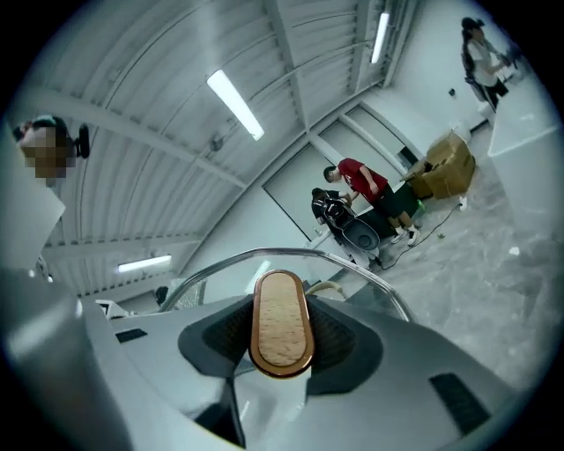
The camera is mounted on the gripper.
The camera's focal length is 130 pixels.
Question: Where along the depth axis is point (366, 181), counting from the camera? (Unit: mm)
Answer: 1482 millimetres

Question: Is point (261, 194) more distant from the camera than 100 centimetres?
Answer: yes

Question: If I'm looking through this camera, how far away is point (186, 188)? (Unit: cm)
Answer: 196.9 centimetres

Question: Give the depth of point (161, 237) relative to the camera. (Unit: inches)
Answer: 90.2 inches

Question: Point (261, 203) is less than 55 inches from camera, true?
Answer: no

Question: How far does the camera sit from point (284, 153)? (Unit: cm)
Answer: 289.0 centimetres

